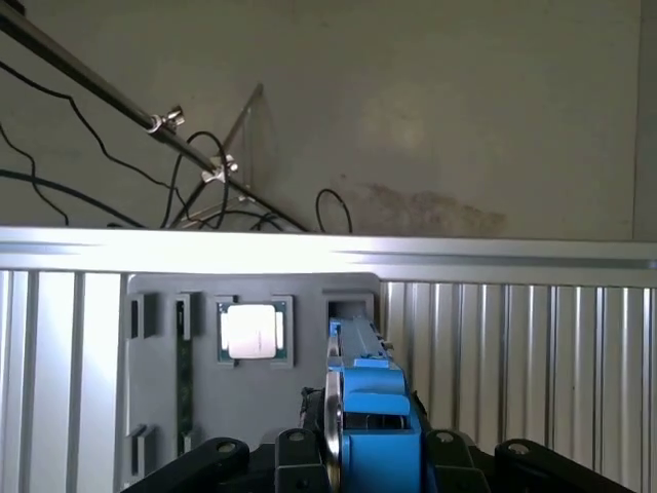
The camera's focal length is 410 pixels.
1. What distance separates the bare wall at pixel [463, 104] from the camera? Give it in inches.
46.7
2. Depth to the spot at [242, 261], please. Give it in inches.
13.3
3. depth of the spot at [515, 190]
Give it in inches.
46.2
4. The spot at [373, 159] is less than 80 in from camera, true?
Yep.
